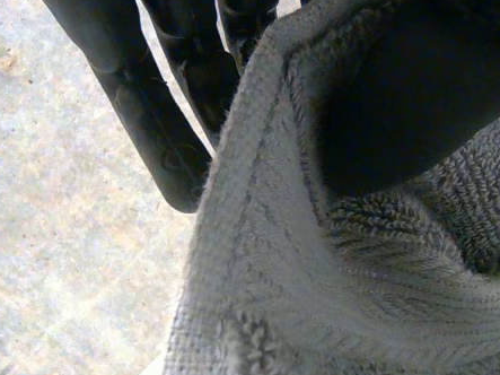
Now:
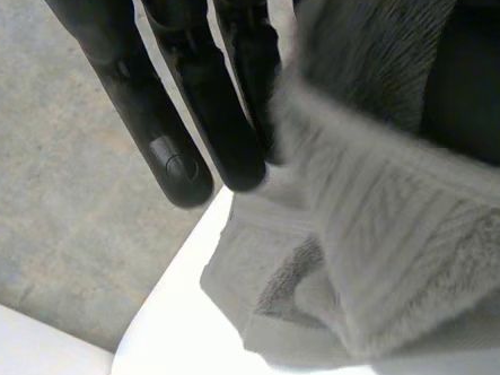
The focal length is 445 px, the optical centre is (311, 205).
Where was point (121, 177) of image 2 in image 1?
[124, 271]
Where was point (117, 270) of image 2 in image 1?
[99, 361]
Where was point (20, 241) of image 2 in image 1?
[13, 319]
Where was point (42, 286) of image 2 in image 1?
[21, 367]
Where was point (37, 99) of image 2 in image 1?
[64, 190]
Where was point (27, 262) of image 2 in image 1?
[13, 341]
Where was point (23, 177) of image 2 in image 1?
[31, 259]
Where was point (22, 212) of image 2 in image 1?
[21, 292]
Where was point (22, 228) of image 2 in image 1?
[17, 307]
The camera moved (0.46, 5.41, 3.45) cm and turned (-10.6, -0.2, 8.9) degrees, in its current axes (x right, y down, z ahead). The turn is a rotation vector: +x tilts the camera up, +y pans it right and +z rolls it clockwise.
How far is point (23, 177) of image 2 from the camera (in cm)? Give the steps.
Match in image 1: (31, 259)
Lens distortion: small
Without the rotation = (31, 259) rotated by (10.6, 0.2, -8.9) degrees = (42, 219)
Parallax in y = 219 - 177 = 42 px
Pixels from centre = 219 - 205 = 14 px
Depth = (focal length * move down - pixels from centre * move ahead) / parallax = (445 * 5.41 - 14 * 3.45) / 42 = (2407.45 - 48.3) / 42 = 2359.15 / 42 = 56.2 cm
